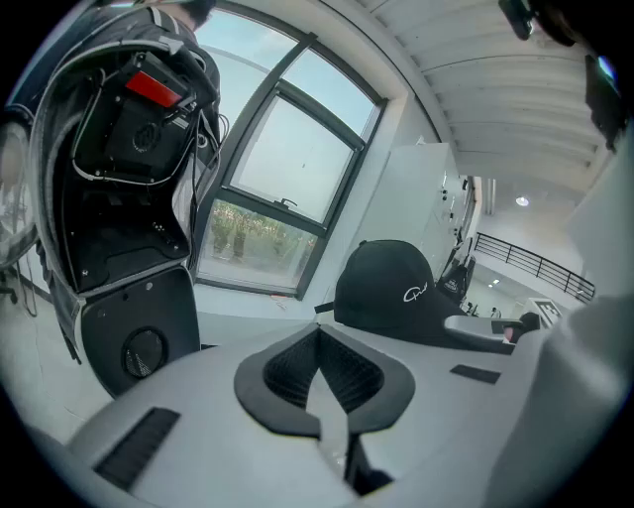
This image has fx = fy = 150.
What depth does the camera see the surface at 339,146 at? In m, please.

I'd say 1.10 metres.

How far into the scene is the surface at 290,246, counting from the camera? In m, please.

Depth: 1.22 metres.

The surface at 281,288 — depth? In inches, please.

51 inches.

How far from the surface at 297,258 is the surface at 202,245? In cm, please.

About 74 centimetres.

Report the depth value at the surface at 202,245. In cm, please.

88 centimetres or so.

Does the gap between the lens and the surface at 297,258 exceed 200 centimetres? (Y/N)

N.

